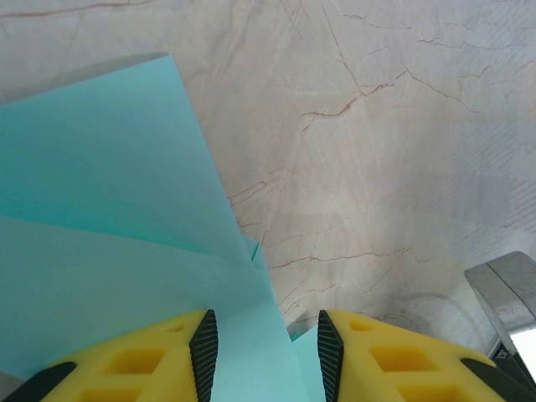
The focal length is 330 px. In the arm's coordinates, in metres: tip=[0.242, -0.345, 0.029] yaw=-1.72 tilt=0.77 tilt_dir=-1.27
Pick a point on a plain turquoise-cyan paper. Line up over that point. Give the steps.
Plain turquoise-cyan paper: pixel (121, 240)
Going straight down, the gripper lands at: (242, 313)
Error right in the picture ~ -0.034 m
Error up in the picture ~ 0.029 m
Picture right, in the arm's axes = (cos(yaw), sin(yaw)) = (cos(-1.72), sin(-1.72)) = (-0.149, -0.989)
Picture up, in the arm's axes = (-sin(yaw), cos(yaw)) = (0.989, -0.149)
Move = error right * picture right + error up * picture up = -0.034 * (-0.149, -0.989) + 0.029 * (0.989, -0.149) = (0.034, 0.029) m
New position = tip + move = (0.242, -0.345) + (0.034, 0.029) = (0.276, -0.316) m
Distance to move = sqrt(0.034**2 + 0.029**2) = 0.045 m
Lined up to begin with (within 0.02 m)? 0.045 >= 0.02, so no
